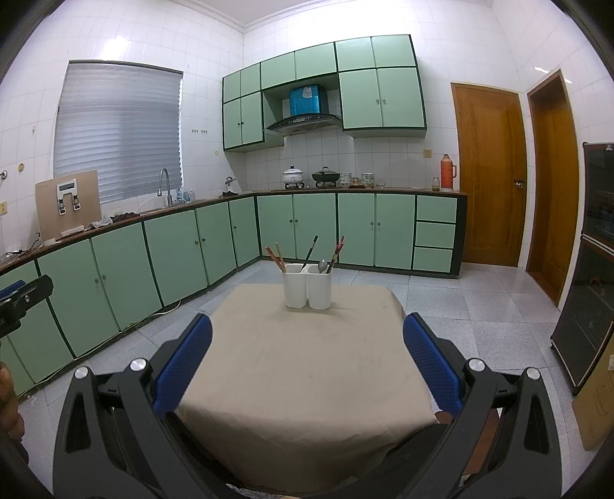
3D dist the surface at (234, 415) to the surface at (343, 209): 2.0 m
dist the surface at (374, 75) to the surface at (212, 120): 1.9 m
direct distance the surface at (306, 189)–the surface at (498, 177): 2.1 m
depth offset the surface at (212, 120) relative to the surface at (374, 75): 0.7 m
